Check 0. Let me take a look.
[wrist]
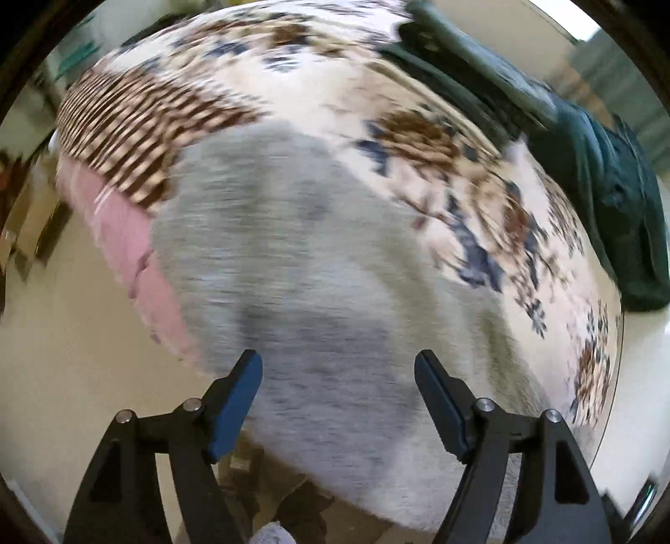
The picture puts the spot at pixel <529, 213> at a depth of 0.389 m.
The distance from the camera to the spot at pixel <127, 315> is 0.587 m.
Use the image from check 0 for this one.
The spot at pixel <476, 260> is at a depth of 0.322 m.
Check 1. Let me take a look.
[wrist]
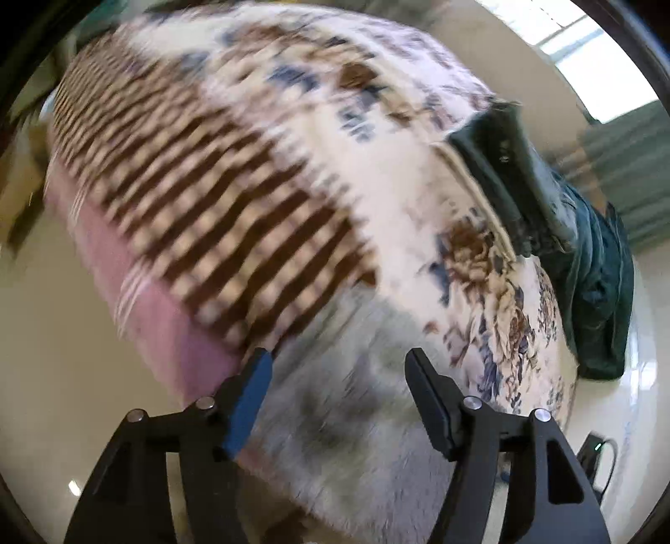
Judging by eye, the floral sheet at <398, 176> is 0.362 m from the camera.
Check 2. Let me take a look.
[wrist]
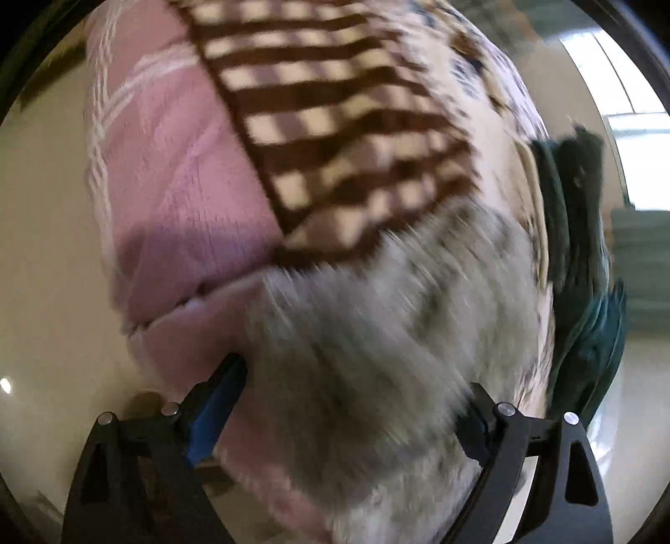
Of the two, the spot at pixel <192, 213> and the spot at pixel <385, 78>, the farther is the spot at pixel <385, 78>.
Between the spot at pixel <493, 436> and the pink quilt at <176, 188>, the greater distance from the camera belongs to the pink quilt at <176, 188>.
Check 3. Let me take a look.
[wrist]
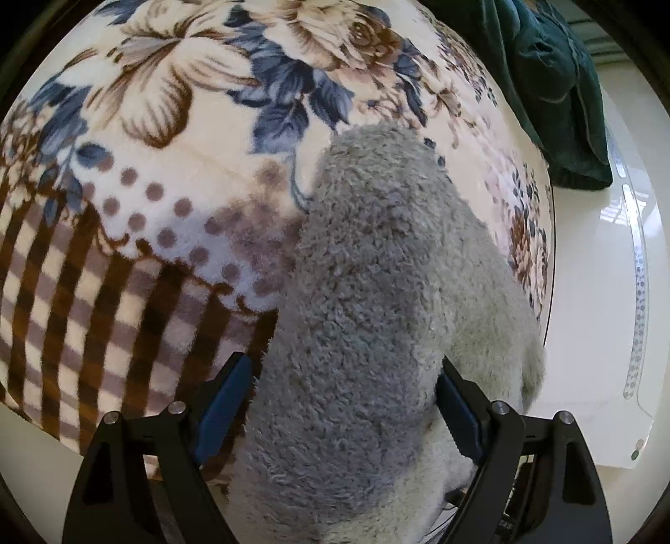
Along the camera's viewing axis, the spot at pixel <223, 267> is 0.140 m out.
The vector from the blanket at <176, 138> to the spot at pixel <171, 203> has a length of 0.043 m.
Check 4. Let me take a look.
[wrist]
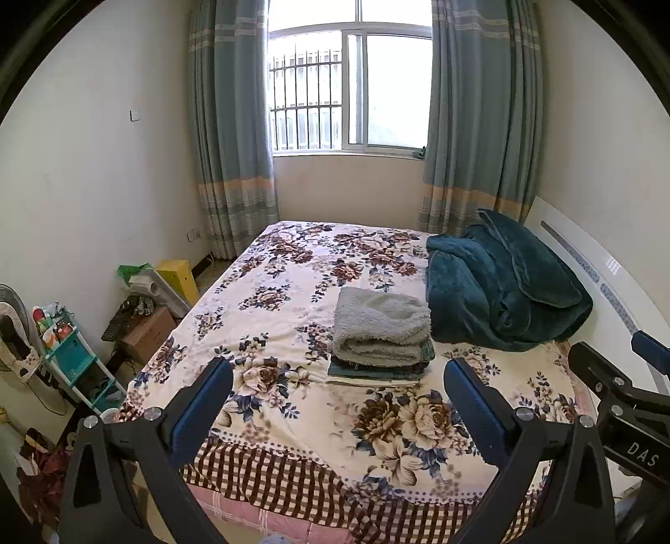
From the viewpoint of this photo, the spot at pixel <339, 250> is 1.461 m away.
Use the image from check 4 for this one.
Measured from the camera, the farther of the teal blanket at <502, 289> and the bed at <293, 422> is the teal blanket.
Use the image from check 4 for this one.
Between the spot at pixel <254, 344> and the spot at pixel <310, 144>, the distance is 1.660 m.
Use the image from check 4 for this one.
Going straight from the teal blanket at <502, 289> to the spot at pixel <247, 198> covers 1.877 m.
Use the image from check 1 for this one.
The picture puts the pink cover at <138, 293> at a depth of 0.188 m.
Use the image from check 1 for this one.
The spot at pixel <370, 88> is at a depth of 0.380 m.
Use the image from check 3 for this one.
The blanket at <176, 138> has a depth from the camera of 0.115 m.
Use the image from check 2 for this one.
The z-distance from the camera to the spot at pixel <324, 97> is 0.118 m.
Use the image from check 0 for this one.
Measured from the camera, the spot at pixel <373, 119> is 0.334 m away.
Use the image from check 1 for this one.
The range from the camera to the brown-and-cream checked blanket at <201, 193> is 0.225 m.
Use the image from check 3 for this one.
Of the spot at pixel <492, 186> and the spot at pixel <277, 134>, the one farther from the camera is the spot at pixel <492, 186>.
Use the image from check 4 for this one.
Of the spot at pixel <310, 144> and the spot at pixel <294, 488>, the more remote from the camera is the spot at pixel <310, 144>.
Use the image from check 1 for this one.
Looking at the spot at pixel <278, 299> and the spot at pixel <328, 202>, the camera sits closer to the spot at pixel <278, 299>.
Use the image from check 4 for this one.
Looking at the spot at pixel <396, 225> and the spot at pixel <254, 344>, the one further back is the spot at pixel <396, 225>.
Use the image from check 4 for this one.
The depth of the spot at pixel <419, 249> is 1.444 m.
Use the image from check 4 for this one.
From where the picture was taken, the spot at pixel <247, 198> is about 1.924 m away.
